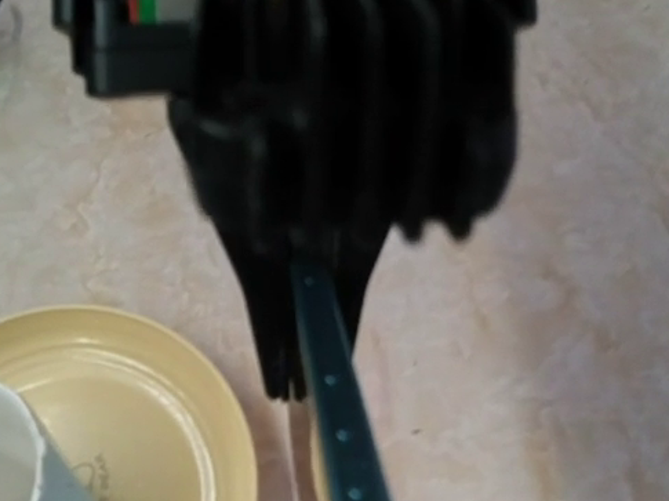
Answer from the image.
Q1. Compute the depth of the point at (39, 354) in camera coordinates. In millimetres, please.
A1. About 368 mm.

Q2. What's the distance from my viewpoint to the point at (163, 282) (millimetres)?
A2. 408 mm, roughly.

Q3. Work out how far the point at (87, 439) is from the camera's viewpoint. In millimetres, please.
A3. I'd say 346 mm.

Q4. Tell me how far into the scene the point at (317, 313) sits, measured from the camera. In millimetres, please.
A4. Around 132 mm.

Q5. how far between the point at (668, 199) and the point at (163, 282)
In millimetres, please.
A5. Somewhere around 340 mm.

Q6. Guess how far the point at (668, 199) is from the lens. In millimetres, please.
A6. 457 mm from the camera.

